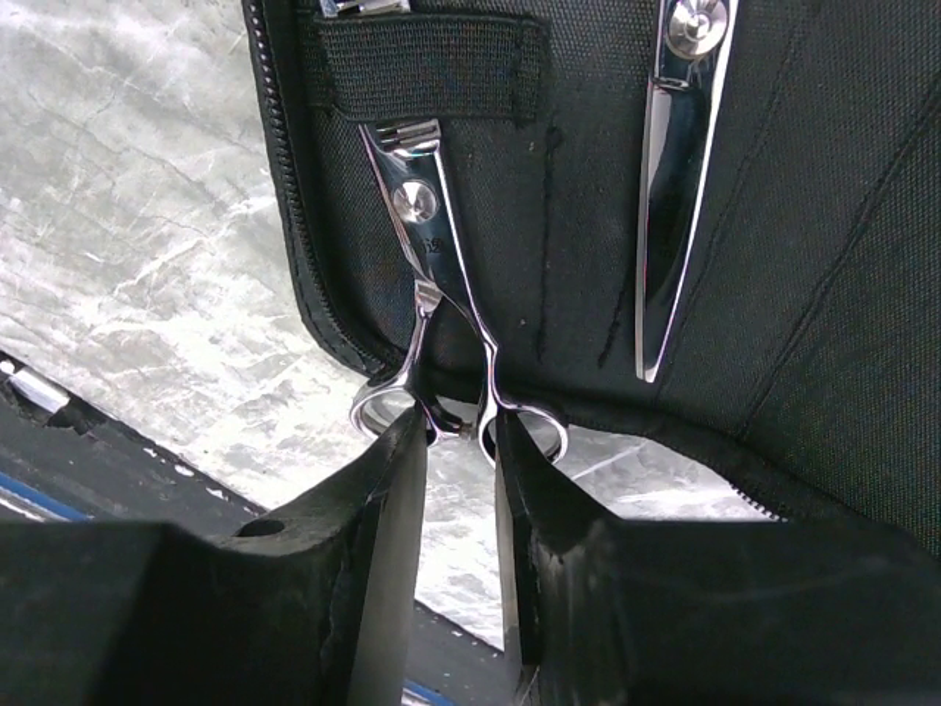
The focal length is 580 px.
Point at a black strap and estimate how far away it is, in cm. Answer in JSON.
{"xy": [397, 66], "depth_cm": 9.7}
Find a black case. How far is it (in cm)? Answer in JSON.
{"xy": [799, 386], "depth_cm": 13.6}
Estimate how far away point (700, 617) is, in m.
0.030
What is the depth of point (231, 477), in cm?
18.9
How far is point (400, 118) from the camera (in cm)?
10.2
